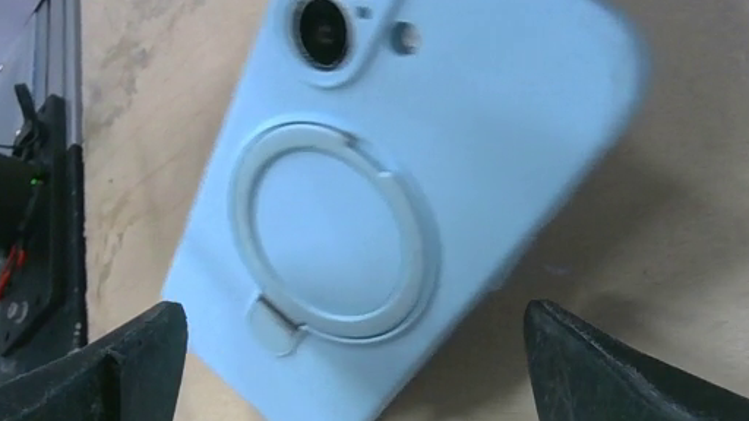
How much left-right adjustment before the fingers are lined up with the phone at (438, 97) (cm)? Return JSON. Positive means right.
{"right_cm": 1.7}

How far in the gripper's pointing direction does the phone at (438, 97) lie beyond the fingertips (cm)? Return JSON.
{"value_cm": 1.9}

